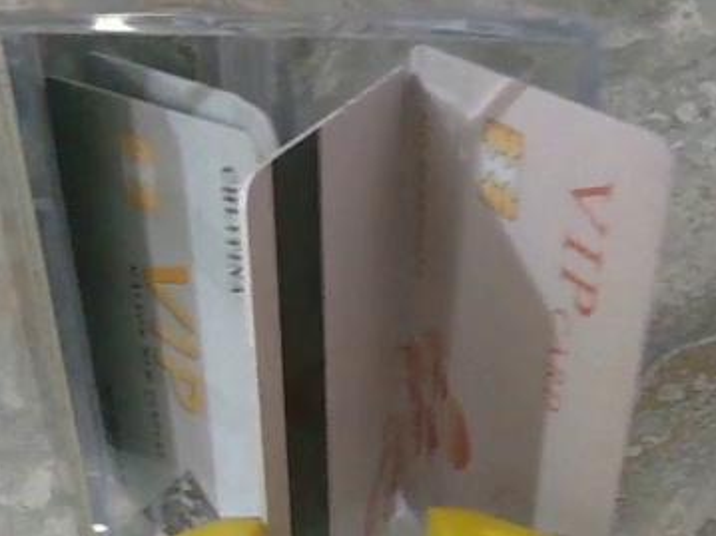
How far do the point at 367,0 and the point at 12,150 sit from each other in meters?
0.074

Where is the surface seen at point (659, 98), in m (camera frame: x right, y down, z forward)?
(0.057, -0.032, 0.147)

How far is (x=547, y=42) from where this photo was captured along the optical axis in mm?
139

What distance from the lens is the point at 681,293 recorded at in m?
0.166

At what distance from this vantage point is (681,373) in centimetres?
17.5

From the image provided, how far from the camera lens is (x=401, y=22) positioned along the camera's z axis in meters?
0.131

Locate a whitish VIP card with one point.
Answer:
(166, 333)

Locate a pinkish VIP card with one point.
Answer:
(555, 313)

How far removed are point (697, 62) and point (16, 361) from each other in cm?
15.3

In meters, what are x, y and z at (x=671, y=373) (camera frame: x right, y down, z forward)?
(0.069, 0.023, 0.174)

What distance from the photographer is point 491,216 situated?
9.4cm

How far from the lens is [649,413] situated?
0.589ft

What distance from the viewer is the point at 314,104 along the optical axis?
0.144 meters

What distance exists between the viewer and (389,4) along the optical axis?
0.132 metres
